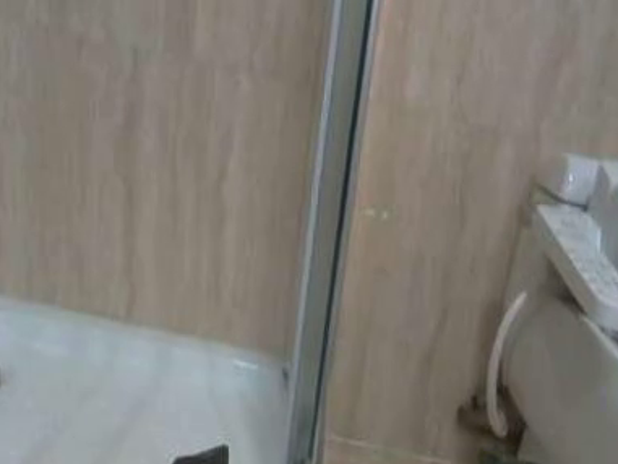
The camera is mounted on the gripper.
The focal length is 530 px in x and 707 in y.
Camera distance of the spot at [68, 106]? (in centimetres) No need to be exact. 116 cm
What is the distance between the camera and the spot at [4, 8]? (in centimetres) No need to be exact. 114 cm
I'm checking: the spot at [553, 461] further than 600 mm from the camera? yes
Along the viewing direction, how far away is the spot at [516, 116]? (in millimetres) 1143 mm
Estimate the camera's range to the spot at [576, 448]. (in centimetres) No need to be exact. 81 cm
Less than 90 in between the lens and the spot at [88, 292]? yes
